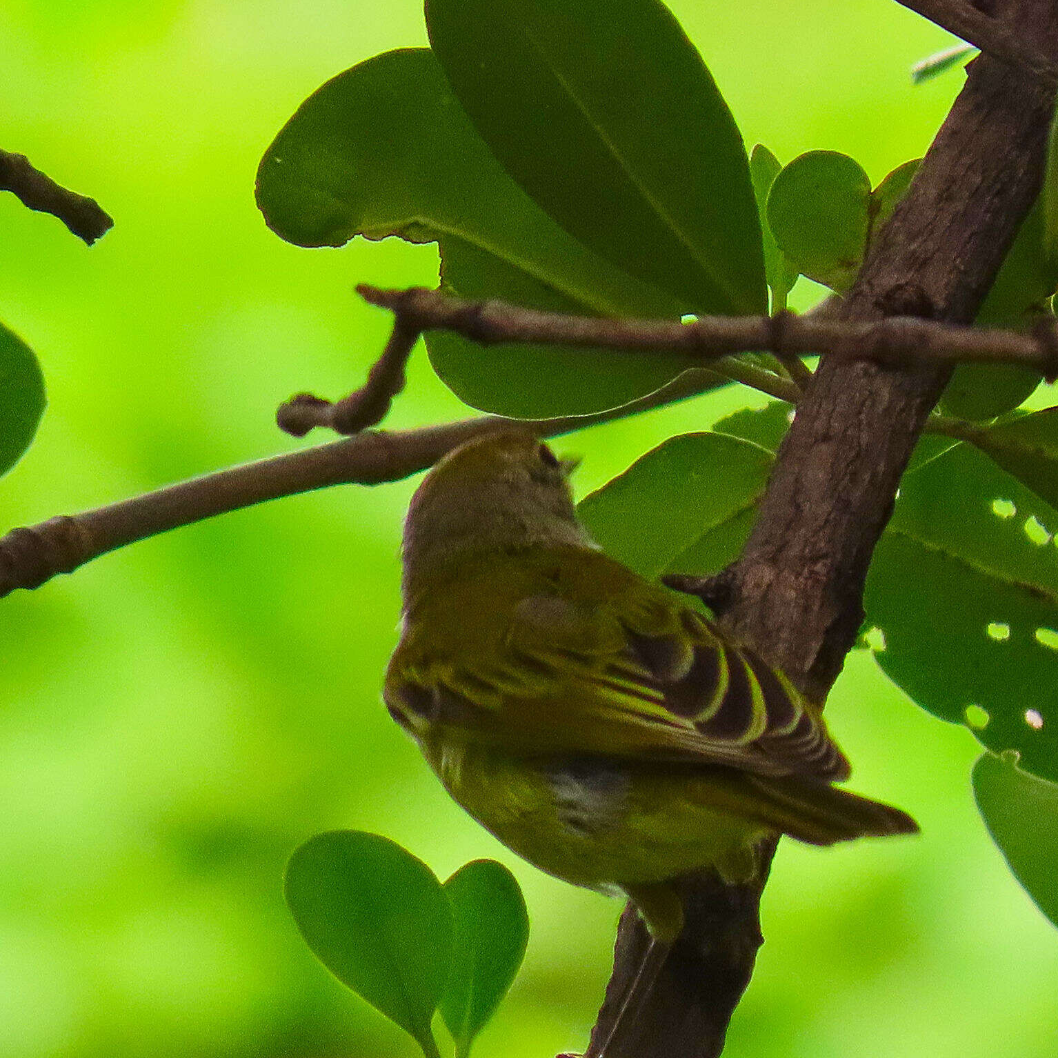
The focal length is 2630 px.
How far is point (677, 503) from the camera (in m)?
0.45
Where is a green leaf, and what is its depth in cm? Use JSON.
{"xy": [478, 224], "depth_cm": 42.4}
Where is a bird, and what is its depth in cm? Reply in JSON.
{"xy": [599, 696], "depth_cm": 46.4}
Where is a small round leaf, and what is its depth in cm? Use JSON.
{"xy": [373, 921], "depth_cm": 40.3}
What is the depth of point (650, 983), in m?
0.38
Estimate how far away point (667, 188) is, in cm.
39.8
